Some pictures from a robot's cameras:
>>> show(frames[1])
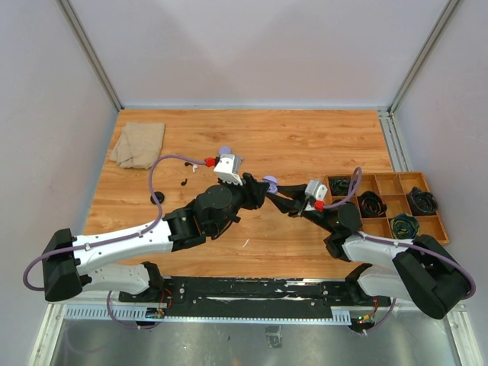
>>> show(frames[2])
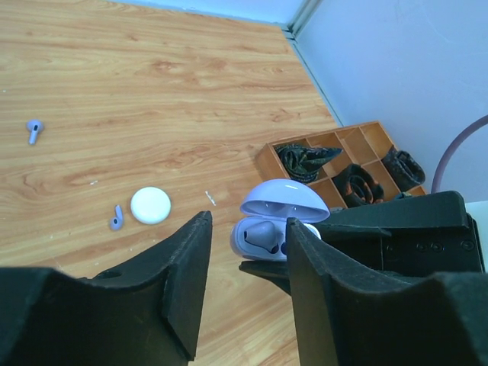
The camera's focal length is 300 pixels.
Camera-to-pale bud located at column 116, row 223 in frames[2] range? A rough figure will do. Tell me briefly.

Looks like 359 mm.

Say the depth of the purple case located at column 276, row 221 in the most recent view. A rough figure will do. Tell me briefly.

Maybe 153 mm.

